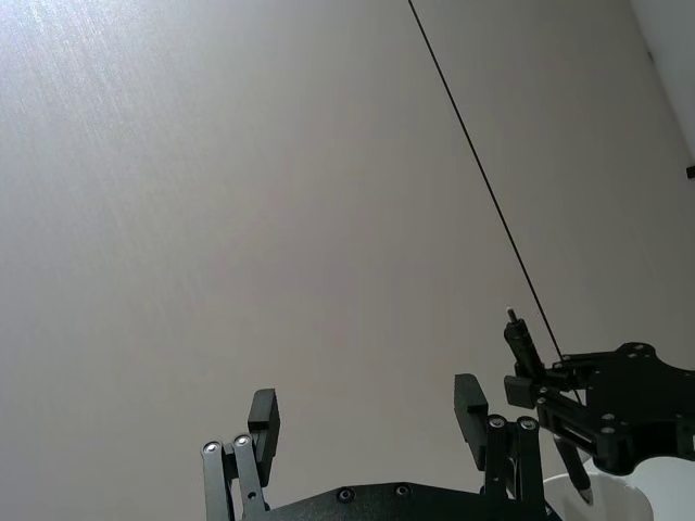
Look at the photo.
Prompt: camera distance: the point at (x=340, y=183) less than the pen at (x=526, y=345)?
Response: No

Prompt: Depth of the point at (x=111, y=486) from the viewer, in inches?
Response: Maybe 13.4 inches.

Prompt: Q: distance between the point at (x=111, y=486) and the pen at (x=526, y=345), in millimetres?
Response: 338 millimetres

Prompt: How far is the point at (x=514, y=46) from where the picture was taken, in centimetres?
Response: The depth is 60.3 centimetres.

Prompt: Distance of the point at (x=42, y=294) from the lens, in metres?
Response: It's 0.346 metres away.

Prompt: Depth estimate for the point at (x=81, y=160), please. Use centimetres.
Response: Roughly 37.4 centimetres.

